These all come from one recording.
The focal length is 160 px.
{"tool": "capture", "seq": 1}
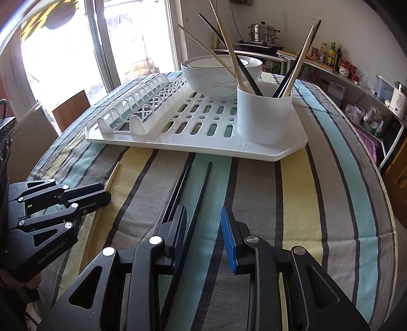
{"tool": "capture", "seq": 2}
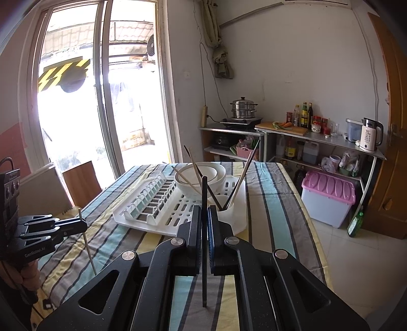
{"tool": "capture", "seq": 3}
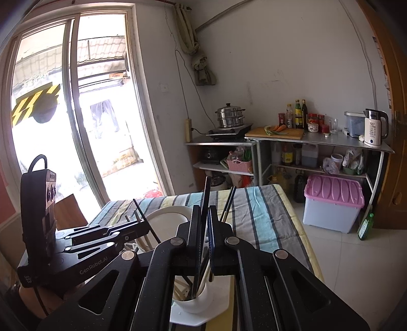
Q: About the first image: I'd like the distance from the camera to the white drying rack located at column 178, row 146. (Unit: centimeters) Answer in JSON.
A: {"answer_cm": 18.3}
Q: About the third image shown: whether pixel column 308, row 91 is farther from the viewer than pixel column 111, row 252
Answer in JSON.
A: {"answer": true}
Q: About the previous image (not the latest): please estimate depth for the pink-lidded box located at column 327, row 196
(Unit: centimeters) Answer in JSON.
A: {"answer_cm": 94.3}
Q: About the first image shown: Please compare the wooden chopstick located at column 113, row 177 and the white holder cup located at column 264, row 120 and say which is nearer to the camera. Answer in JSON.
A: {"answer": "white holder cup"}
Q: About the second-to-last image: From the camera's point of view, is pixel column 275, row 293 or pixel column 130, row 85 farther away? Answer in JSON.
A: {"answer": "pixel column 130, row 85"}
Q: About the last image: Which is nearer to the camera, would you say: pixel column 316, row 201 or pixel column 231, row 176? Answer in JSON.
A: {"answer": "pixel column 316, row 201"}
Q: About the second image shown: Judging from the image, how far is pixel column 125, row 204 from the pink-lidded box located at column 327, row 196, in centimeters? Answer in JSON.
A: {"answer_cm": 135.2}
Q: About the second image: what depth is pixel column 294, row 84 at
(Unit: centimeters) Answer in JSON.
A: {"answer_cm": 123.5}
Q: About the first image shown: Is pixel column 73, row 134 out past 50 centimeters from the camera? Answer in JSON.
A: {"answer": false}
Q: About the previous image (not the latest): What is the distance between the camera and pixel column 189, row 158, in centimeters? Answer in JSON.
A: {"answer_cm": 174.6}
